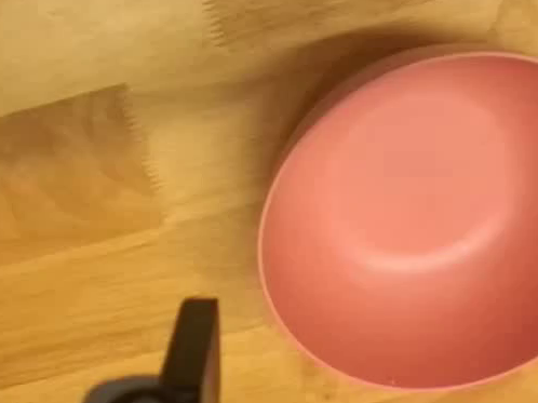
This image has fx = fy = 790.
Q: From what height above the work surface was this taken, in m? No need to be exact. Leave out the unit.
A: 0.36
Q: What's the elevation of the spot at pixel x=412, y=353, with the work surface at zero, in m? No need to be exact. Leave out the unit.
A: 0.05
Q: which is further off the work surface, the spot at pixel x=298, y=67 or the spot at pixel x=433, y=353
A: spot at pixel x=433, y=353
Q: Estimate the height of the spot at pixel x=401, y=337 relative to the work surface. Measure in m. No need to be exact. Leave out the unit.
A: 0.04
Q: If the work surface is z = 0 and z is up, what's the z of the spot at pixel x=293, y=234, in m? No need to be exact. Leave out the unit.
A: 0.03
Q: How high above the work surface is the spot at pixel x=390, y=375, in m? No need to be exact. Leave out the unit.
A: 0.06
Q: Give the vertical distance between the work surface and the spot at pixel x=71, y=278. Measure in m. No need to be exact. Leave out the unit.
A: 0.00
